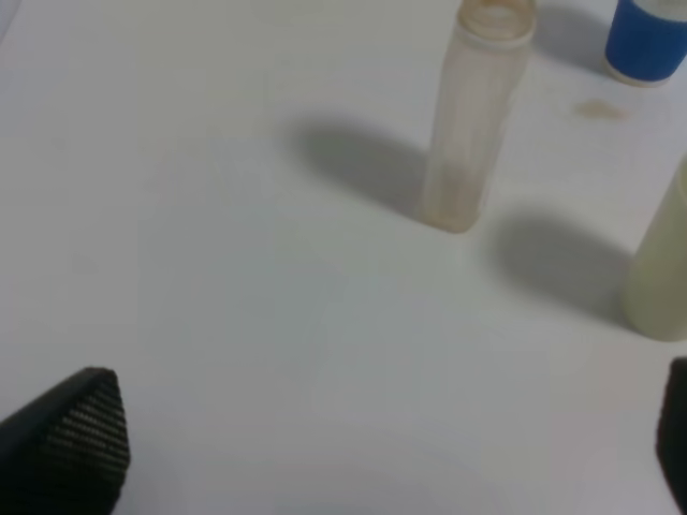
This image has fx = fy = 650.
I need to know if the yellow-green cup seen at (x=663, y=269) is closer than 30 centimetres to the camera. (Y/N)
N.

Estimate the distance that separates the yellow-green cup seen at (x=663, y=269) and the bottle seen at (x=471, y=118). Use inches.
Around 5.4 inches.

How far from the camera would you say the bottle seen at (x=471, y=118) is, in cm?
Around 37.4 centimetres.

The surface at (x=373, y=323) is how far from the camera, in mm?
Around 394 millimetres.

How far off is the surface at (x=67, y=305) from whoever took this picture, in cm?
Around 38.9 centimetres.

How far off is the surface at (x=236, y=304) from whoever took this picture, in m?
Around 0.397 metres.

